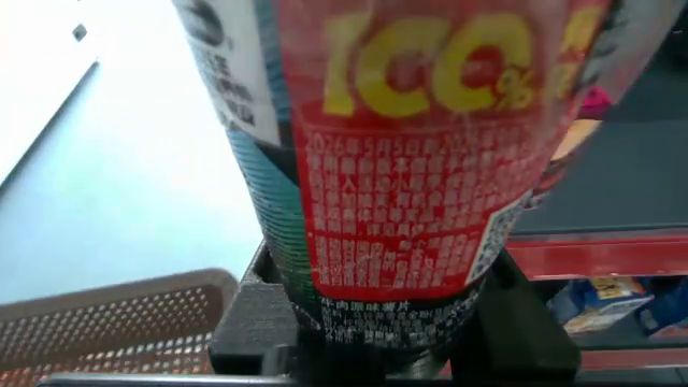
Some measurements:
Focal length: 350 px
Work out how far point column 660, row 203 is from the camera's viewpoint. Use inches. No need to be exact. 13in
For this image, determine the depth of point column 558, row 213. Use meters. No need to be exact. 0.32m
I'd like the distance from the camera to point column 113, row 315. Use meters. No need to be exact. 0.36m
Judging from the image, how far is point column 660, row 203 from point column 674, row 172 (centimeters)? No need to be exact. 5cm
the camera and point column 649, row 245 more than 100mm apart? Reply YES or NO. YES
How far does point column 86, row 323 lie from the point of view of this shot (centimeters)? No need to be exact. 36cm
